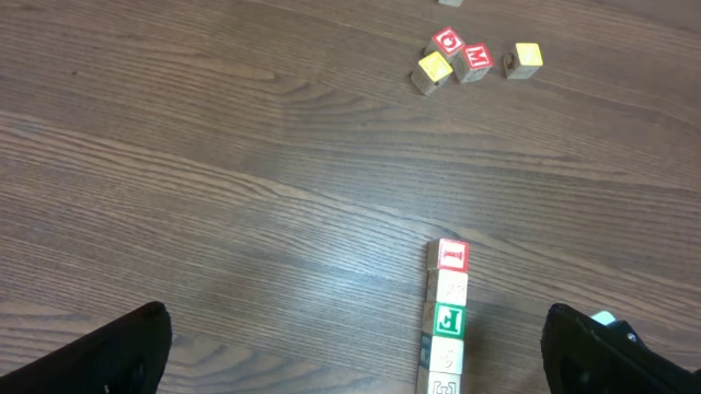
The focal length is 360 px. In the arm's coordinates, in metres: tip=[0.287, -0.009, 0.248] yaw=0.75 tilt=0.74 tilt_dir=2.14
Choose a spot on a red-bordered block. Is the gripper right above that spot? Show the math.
Red-bordered block: at (449, 251)
Spot straight below the gripper: (305, 304)
Error right in the image: about 0.134 m
Error up in the image: about 0.050 m
Image right, in the arm's axes = (cos(yaw), sin(yaw)) = (cos(0.75), sin(0.75)) = (0.732, 0.682)
Image up, in the arm's axes = (-sin(yaw), cos(yaw)) = (-0.682, 0.732)
Move = error right * image right + error up * image up = 0.134 * (0.732, 0.682) + 0.050 * (-0.682, 0.732) = (0.064, 0.128) m
Goal = tip + move = (0.287, -0.009) + (0.064, 0.128) = (0.351, 0.119) m
Distance to move = sqrt(0.064^2 + 0.128^2) = 0.143 m
Lined up (within 0.02 m)? 0.143 >= 0.02, so no
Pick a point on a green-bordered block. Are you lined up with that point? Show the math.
Green-bordered block: at (444, 315)
Spot straight below the gripper: (305, 304)
Error right in the image: about 0.125 m
Error up in the image: about -0.010 m
Image right, in the arm's axes = (cos(yaw), sin(yaw)) = (cos(0.75), sin(0.75)) = (0.732, 0.682)
Image up, in the arm's axes = (-sin(yaw), cos(yaw)) = (-0.682, 0.732)
Move = error right * image right + error up * image up = 0.125 * (0.732, 0.682) + (-0.010) * (-0.682, 0.732) = (0.098, 0.078) m
Goal = tip + move = (0.287, -0.009) + (0.098, 0.078) = (0.385, 0.069) m
Distance to move = sqrt(0.098^2 + 0.078^2) = 0.125 m
Lined up (within 0.02 m)? 0.125 >= 0.02, so no
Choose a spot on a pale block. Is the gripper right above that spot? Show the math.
Pale block: at (441, 349)
Spot straight below the gripper: (305, 304)
Error right in the image: about 0.122 m
Error up in the image: about -0.040 m
Image right, in the arm's axes = (cos(yaw), sin(yaw)) = (cos(0.75), sin(0.75)) = (0.732, 0.682)
Image up, in the arm's axes = (-sin(yaw), cos(yaw)) = (-0.682, 0.732)
Move = error right * image right + error up * image up = 0.122 * (0.732, 0.682) + (-0.040) * (-0.682, 0.732) = (0.117, 0.054) m
Goal = tip + move = (0.287, -0.009) + (0.117, 0.054) = (0.404, 0.045) m
Distance to move = sqrt(0.117^2 + 0.054^2) = 0.129 m
Lined up (within 0.02 m)? 0.129 >= 0.02, so no
